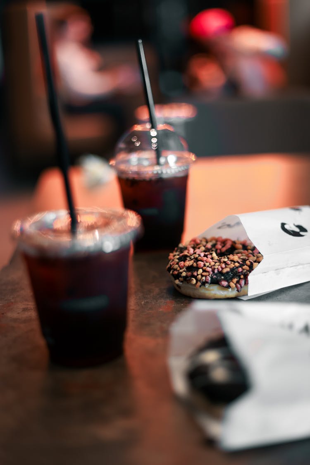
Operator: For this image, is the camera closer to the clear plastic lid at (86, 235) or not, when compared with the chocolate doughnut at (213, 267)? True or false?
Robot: True.
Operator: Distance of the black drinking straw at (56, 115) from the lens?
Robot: Somewhere near 58.8 cm.
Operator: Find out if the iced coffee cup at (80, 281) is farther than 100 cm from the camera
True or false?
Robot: False.
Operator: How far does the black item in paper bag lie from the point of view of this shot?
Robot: Estimated at 56.5 cm.
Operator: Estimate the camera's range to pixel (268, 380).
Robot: Somewhere near 54.1 cm.
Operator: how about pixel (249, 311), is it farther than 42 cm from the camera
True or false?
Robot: True.
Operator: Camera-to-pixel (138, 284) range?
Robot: Approximately 78.1 cm.
